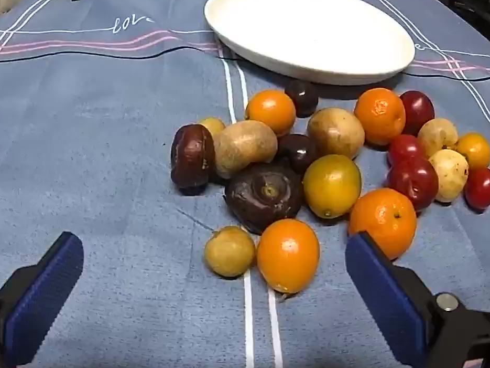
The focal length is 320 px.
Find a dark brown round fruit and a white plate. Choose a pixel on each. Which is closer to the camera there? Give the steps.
Dark brown round fruit: pixel (191, 153), depth ≈ 19.4 cm
White plate: pixel (307, 32), depth ≈ 37.8 cm
Compare the depths: 19.4 < 37.8
Closer: dark brown round fruit
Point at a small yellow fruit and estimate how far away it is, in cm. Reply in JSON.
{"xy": [229, 252], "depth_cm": 16.0}
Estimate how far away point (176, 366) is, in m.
0.127
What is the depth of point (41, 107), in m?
0.273
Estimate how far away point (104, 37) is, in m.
0.373
